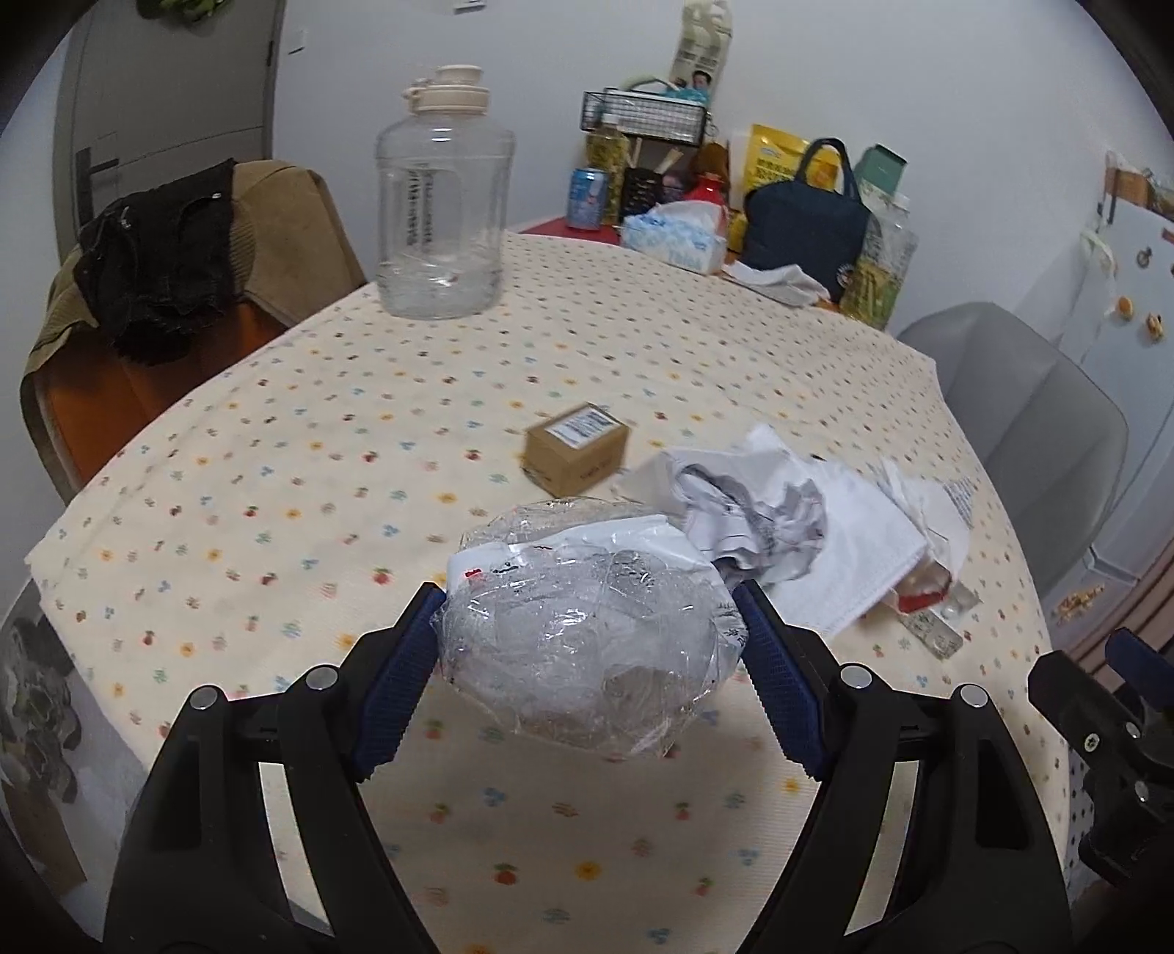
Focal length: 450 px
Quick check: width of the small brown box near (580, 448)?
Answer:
about 5.3 centimeters
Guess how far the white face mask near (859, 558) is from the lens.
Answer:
about 16.5 centimeters
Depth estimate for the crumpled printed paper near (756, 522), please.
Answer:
about 15.6 centimeters
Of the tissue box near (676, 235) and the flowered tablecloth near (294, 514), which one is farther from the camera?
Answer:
the tissue box
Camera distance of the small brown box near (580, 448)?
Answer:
about 21.1 centimeters
